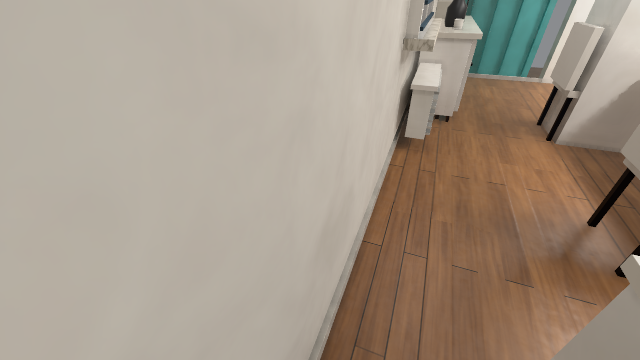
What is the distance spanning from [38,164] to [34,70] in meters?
0.060

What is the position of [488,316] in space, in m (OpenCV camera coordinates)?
(0.790, 0.640, 1.282)

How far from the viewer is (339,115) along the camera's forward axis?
31.78 inches

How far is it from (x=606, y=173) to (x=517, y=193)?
0.907 metres

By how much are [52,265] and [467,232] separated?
6.272ft

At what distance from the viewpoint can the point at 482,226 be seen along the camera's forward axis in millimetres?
1764

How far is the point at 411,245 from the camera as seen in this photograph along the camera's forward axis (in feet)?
5.389

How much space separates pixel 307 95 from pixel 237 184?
26.4 cm

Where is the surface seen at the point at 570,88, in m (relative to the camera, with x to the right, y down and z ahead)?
(2.215, -0.809, 2.417)

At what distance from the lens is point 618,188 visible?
157.8cm

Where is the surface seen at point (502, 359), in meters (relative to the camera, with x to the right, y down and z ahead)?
(0.757, 0.744, 1.134)

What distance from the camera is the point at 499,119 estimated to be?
3.176 meters

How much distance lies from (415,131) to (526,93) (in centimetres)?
268.9

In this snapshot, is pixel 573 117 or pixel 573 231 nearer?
pixel 573 231

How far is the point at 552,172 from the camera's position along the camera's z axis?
2261mm

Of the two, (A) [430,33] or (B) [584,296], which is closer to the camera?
(B) [584,296]

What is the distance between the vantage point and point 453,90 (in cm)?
291.8

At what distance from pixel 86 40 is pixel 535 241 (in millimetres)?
2124

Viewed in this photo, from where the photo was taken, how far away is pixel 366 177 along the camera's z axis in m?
1.530

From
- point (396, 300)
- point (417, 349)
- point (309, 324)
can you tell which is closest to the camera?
point (309, 324)

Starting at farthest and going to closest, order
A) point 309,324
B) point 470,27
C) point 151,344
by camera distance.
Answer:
point 470,27 → point 309,324 → point 151,344

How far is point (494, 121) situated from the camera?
10.274 ft

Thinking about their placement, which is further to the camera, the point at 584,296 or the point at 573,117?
the point at 573,117
